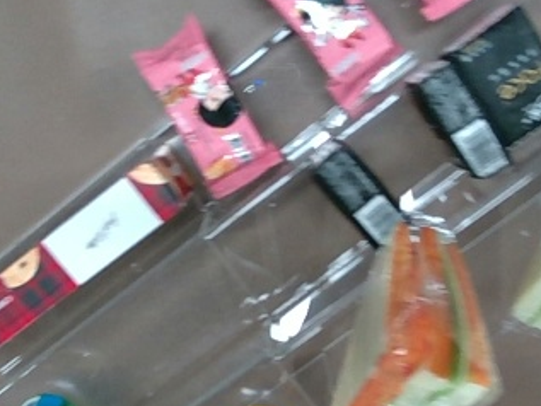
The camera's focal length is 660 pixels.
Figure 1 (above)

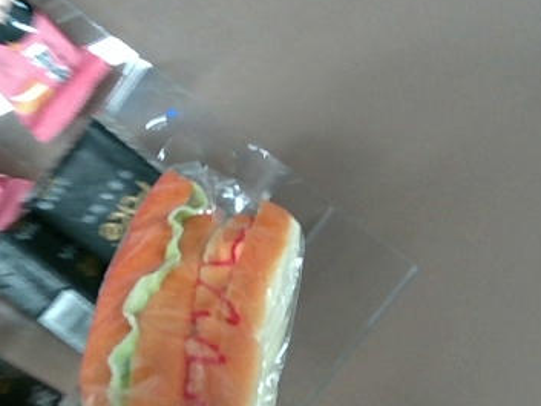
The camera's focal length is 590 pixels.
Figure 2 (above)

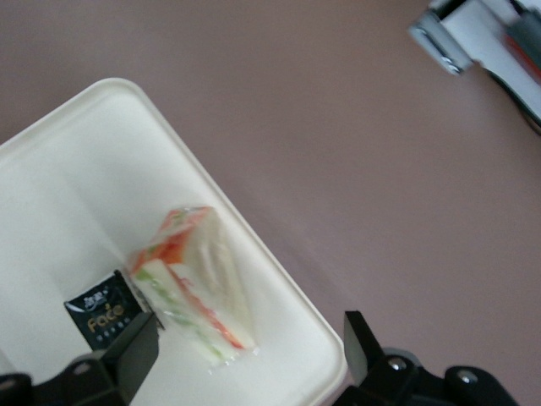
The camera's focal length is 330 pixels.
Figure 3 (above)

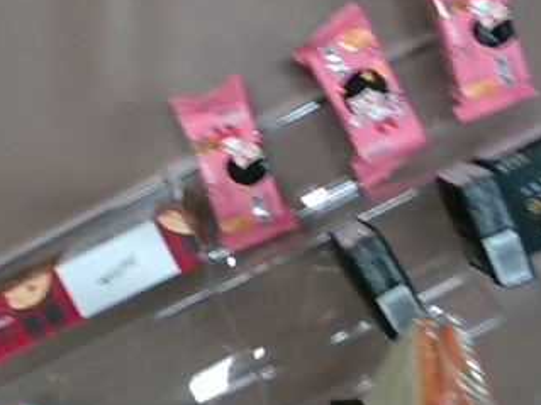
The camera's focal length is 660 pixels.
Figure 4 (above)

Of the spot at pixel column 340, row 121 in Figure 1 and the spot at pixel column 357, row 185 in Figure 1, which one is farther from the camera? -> the spot at pixel column 340, row 121 in Figure 1
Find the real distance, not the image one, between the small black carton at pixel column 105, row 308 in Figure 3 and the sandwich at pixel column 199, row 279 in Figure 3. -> 9.7 cm
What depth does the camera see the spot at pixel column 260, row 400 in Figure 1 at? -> 57.4 cm
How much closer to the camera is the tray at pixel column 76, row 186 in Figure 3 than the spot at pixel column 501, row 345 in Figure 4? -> 27.0 cm
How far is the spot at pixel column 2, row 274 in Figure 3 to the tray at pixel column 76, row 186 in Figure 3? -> 10.4 cm
